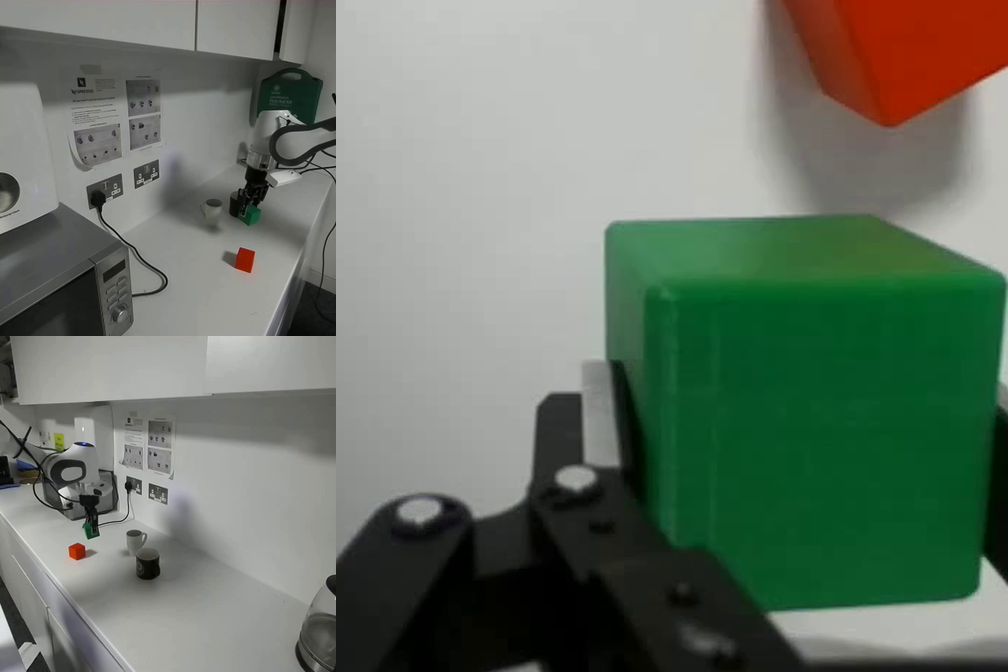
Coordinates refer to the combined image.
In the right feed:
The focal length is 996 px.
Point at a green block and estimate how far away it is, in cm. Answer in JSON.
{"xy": [819, 430], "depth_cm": 14.3}
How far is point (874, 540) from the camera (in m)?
0.148
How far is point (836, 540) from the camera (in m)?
0.148
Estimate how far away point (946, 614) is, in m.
0.380
